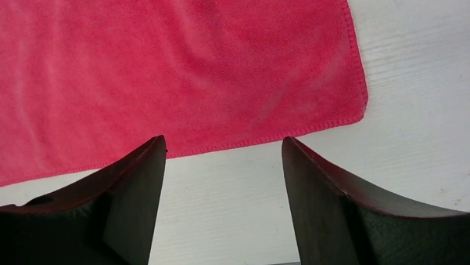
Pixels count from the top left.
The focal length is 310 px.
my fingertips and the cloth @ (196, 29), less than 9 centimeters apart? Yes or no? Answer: No
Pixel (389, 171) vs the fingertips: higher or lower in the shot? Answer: Lower
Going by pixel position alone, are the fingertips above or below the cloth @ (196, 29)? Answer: Below
